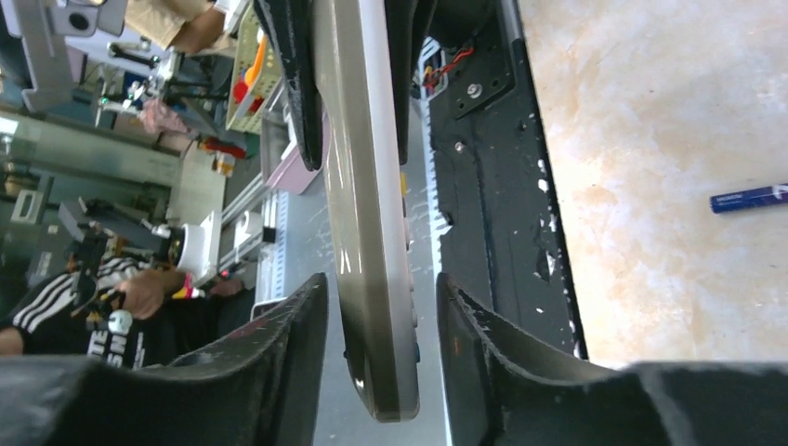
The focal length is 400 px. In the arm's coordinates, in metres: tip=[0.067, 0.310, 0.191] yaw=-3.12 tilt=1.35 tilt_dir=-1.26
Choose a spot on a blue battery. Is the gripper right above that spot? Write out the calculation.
Blue battery: pixel (762, 197)
Going straight down, the gripper lands at: (605, 317)
Error right in the picture ≈ 0.092 m
Error up in the picture ≈ 0.050 m
Picture right, in the arm's axes = (cos(yaw), sin(yaw)) = (cos(-3.12), sin(-3.12)) = (-1.000, -0.022)
Picture up, in the arm's axes = (-sin(yaw), cos(yaw)) = (0.022, -1.000)
Move = error right × picture right + error up × picture up = 0.092 × (-1.000, -0.022) + 0.050 × (0.022, -1.000) = (-0.091, -0.052) m
Target = tip + move = (0.067, 0.310) + (-0.091, -0.052) = (-0.024, 0.258) m
Length of the move = √((-0.091)² + (-0.052)²) = 0.105 m
Lined up (within 0.02 m)? 0.105 ≥ 0.02, so no
